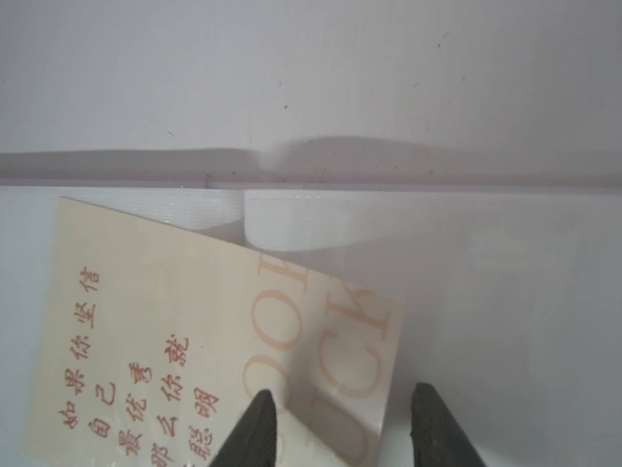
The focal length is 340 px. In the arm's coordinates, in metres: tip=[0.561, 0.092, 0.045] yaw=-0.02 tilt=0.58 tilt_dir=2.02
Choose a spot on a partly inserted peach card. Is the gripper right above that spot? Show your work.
Partly inserted peach card: at (185, 322)
Going straight down, the gripper lands at: (337, 381)
Error right in the picture ≈ -0.054 m
Error up in the picture ≈ 0.013 m
Picture right, in the arm's axes = (cos(yaw), sin(yaw)) = (cos(-0.02), sin(-0.02)) = (1.000, -0.020)
Picture up, in the arm's axes = (-sin(yaw), cos(yaw)) = (0.020, 1.000)
Move = error right × picture right + error up × picture up = -0.054 × (1.000, -0.020) + 0.013 × (0.020, 1.000) = (-0.054, 0.014) m
New position = tip + move = (0.561, 0.092) + (-0.054, 0.014) = (0.507, 0.106) m
Distance to move = √((-0.054)² + 0.014²) = 0.056 m
Lined up (within 0.02 m)? 0.056 ≥ 0.02, so no
